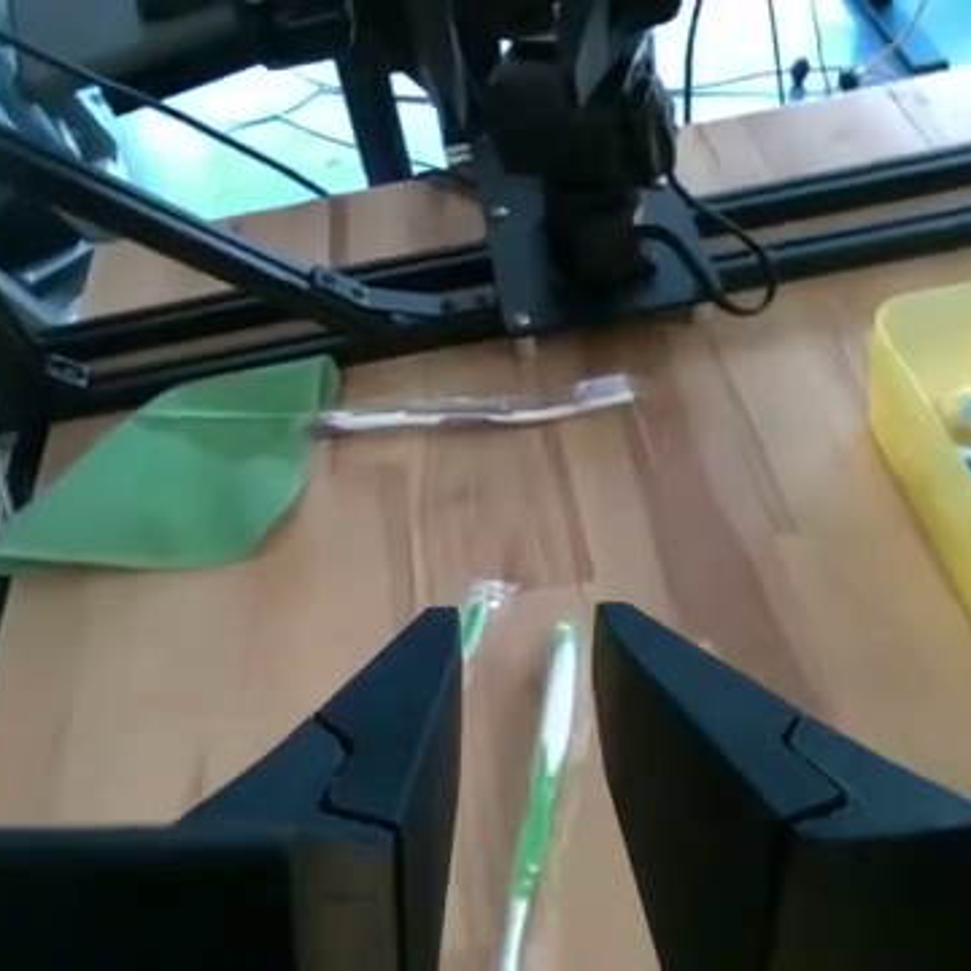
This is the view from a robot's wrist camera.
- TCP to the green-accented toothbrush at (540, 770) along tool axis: 207 millimeters.
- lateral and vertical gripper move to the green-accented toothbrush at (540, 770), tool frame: 24 millimeters right; 187 millimeters down.
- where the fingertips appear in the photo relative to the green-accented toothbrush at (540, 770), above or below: Above.
